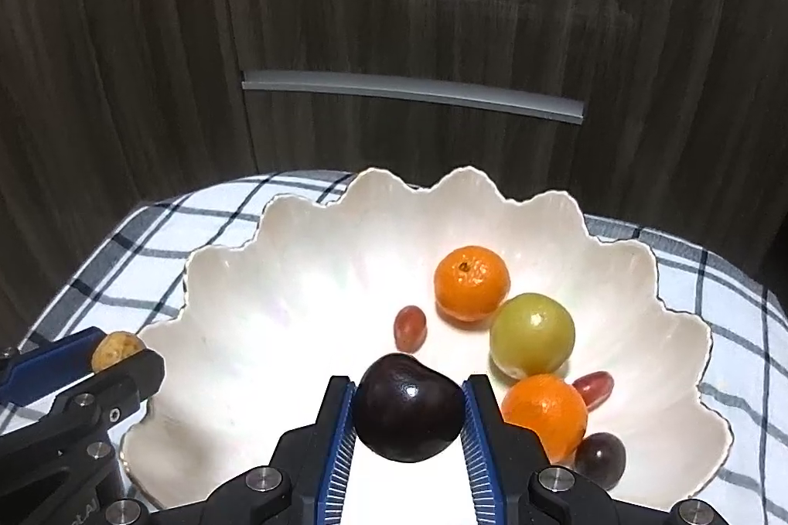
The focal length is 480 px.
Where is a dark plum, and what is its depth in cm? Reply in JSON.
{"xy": [407, 418], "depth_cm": 10.4}
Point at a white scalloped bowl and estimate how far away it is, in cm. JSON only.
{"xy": [672, 347], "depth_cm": 22.1}
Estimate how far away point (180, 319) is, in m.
0.23
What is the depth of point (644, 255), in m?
0.25
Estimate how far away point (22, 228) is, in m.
0.71
